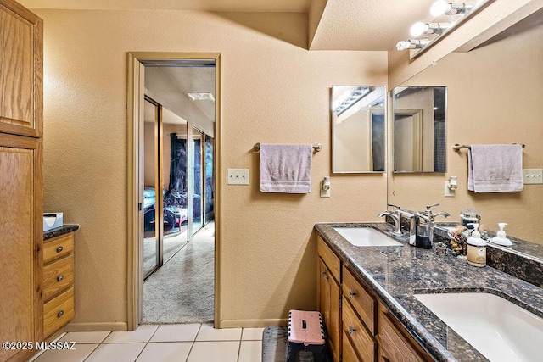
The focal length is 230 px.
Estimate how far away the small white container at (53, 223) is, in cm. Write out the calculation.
Edge pixels: (45, 212), (45, 232)
Real size ≈ 14.0 cm
Size in pixels = 232 - 212 = 20 px
Distance from the camera = focal length × real size / size in pixels = 230 × 14.0 / 20 = 161.0 cm
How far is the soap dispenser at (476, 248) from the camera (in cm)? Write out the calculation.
Edge pixels: (476, 223), (476, 266)
Real size ≈ 17.9 cm
Size in pixels = 266 - 223 = 43 px
Distance from the camera = focal length × real size / size in pixels = 230 × 17.9 / 43 = 95.7 cm
